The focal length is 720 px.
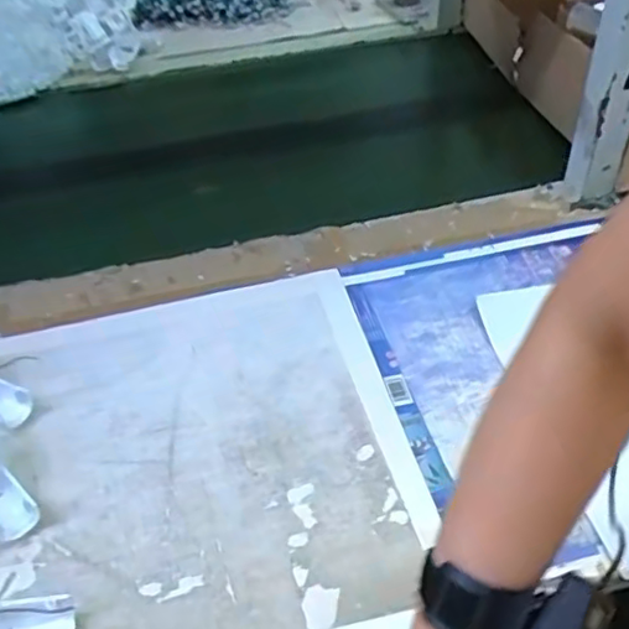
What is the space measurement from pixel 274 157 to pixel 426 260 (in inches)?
10.84

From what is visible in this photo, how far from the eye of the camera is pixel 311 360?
665mm

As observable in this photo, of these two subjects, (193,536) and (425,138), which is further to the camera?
(425,138)

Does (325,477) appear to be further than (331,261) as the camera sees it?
No

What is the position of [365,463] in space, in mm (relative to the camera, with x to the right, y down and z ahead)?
(43, 123, 584)

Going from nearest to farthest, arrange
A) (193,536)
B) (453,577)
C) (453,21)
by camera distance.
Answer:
1. (453,577)
2. (193,536)
3. (453,21)

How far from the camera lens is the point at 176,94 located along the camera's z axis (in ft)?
3.226

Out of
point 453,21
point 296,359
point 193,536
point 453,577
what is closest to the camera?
point 453,577

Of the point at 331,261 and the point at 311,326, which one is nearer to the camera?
the point at 311,326

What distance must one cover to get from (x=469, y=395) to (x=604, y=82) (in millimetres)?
345

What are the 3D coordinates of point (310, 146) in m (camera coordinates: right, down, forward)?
(-0.004, -0.213, 0.929)

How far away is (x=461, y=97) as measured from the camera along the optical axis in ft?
3.201

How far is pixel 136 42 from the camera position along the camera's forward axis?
1083 mm

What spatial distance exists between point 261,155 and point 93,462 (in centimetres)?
46.8

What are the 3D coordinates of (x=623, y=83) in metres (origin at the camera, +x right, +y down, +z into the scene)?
(0.307, -0.228, 0.710)

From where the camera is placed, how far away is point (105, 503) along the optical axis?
22.61 inches

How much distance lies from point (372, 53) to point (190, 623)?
0.844m

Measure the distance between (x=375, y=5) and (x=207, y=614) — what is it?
0.995 metres

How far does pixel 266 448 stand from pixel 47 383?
210 millimetres

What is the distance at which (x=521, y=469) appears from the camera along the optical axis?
34.9 cm

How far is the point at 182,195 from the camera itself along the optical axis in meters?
0.880

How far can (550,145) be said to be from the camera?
990 millimetres

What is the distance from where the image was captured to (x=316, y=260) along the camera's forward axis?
76.0 centimetres
